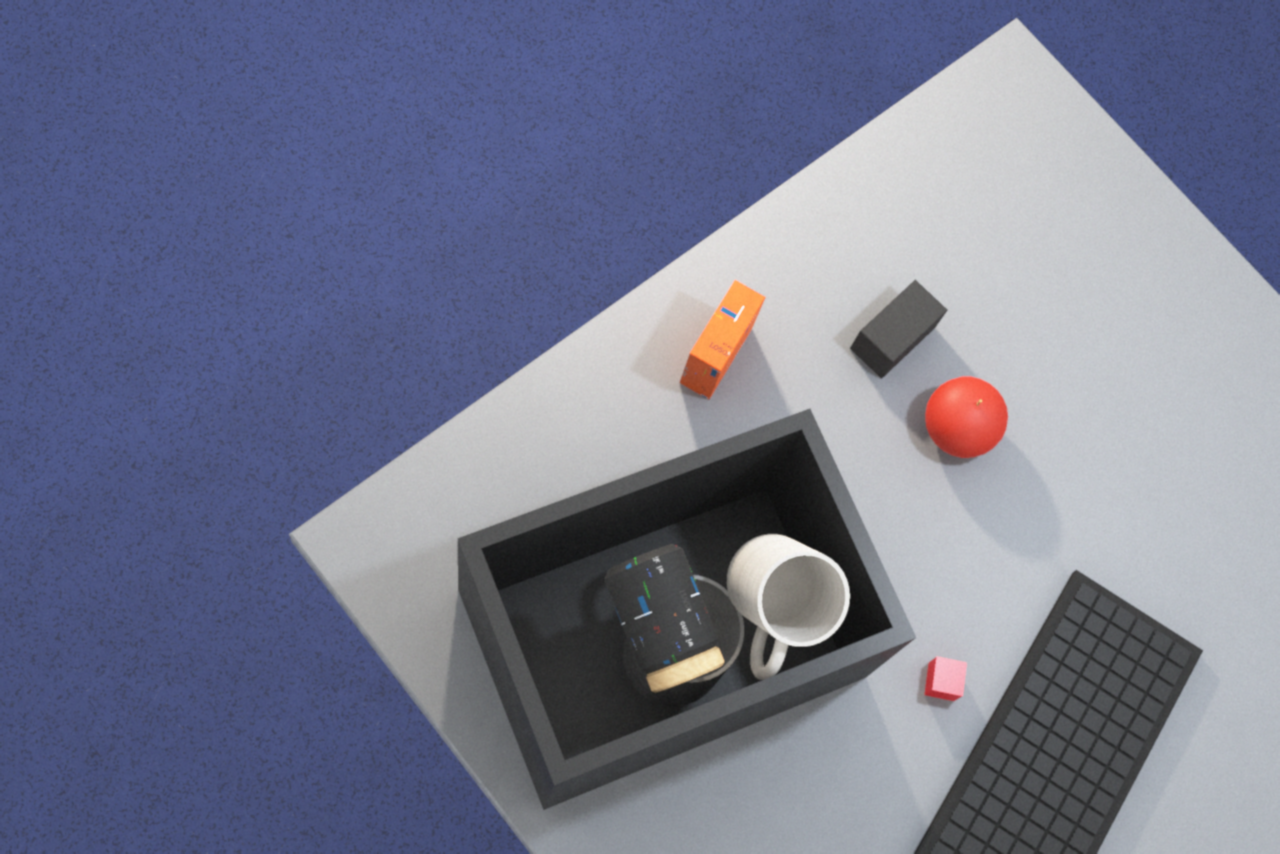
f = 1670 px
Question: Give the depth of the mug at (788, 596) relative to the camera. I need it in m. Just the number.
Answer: 1.34

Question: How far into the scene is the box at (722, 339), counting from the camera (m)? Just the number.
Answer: 1.45

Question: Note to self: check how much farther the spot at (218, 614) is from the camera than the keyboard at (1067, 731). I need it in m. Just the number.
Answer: 0.61

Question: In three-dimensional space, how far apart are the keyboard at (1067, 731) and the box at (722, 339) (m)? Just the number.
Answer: 0.45

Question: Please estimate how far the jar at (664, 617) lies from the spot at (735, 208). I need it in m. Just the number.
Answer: 1.14

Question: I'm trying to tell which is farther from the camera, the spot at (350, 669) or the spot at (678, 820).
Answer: spot at (350, 669)

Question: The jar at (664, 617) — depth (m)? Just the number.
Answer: 1.25

